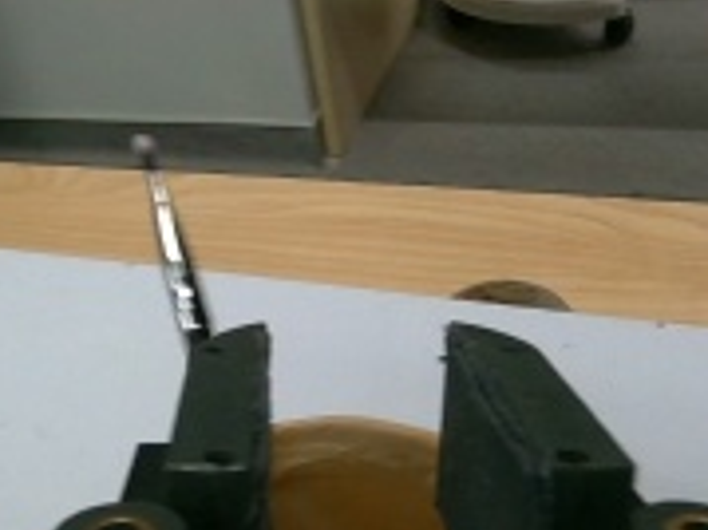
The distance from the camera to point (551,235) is 0.4 metres.
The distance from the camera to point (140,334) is 0.3 metres.
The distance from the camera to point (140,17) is 1.5 metres.
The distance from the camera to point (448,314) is 0.3 metres.
